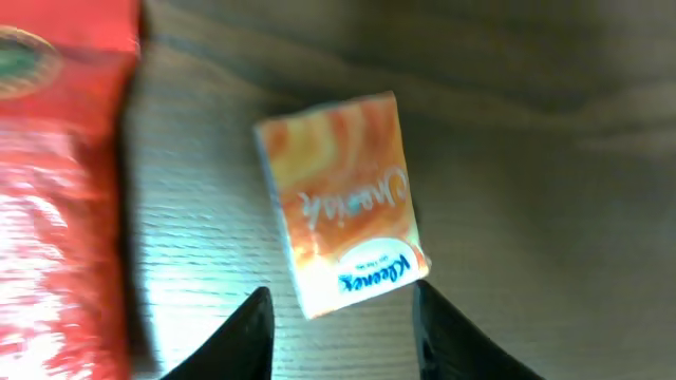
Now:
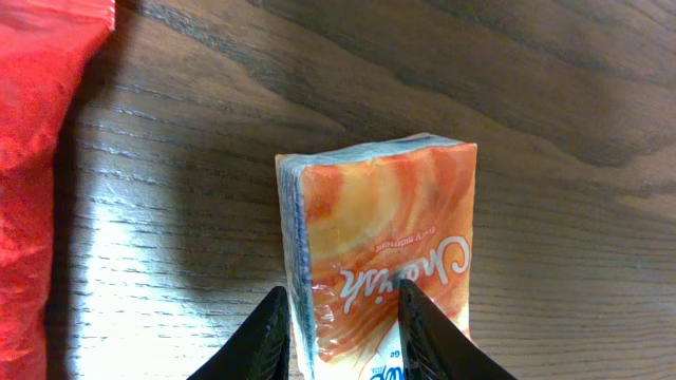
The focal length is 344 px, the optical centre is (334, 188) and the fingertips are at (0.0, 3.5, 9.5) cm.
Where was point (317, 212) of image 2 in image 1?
[273, 155]
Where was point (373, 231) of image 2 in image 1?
[319, 167]
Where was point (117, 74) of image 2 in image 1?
[147, 84]
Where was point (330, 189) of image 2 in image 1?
[280, 137]
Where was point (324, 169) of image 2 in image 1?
[274, 123]
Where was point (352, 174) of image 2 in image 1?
[295, 125]
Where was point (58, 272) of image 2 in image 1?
[122, 219]
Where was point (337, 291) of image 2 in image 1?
[300, 211]
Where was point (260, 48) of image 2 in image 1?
[236, 53]
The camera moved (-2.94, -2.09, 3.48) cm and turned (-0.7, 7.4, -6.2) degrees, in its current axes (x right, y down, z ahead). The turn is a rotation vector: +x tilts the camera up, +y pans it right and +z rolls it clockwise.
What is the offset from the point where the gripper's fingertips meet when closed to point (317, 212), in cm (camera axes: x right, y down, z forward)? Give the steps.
Match in image 1: (273, 155)
Lens distortion: small
Without the rotation = (273, 155) rotated by (0.7, -7.4, 6.2) degrees = (230, 141)
Shift in x = 230 - 317 = -87 px
Pixels from centre = 230 - 334 = -104 px
Depth = (focal length · move right - pixels from centre · move ahead) / shift = (344 · (-2.94) - (-104) · 3.48) / (-87) = (-1011.36 - (-361.92)) / (-87) = -649.44 / (-87) = 7.5 cm
Right of the camera = (x - centre x) · depth / focal length = (317 - 334) · 7.5 / 344 = -0.4 cm
Down from the camera = (y - centre y) · depth / focal length = (212 - 188) · 7.5 / 344 = 0.5 cm
From the fingertips = (right, down, depth) - fingertips = (-0.4, 0.5, 7.5) - (0.0, 3.5, 9.5) = (-0.4, -3.0, -2.0) cm
Between the fingers? no
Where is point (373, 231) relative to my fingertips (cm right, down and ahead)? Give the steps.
Match in image 1: (319, 167)
Lens distortion: small
Without the rotation = (319, 167) rotated by (0.7, -7.4, 6.2) degrees = (277, 159)
Shift in x = 277 - 373 = -96 px
Pixels from centre = 277 - 334 = -57 px
Depth = (focal length · move right - pixels from centre · move ahead) / shift = (344 · (-2.94) - (-57) · 3.48) / (-96) = (-1011.36 - (-198.36)) / (-96) = -813 / (-96) = 8.5 cm
Right of the camera = (x - centre x) · depth / focal length = (373 - 334) · 8.5 / 344 = 1.0 cm
Down from the camera = (y - centre y) · depth / focal length = (231 - 188) · 8.5 / 344 = 1.1 cm
From the fingertips = (right, down, depth) - fingertips = (1.0, 1.1, 8.5) - (0.0, 3.5, 9.5) = (1.0, -2.4, -1.0) cm
Between the fingers? no
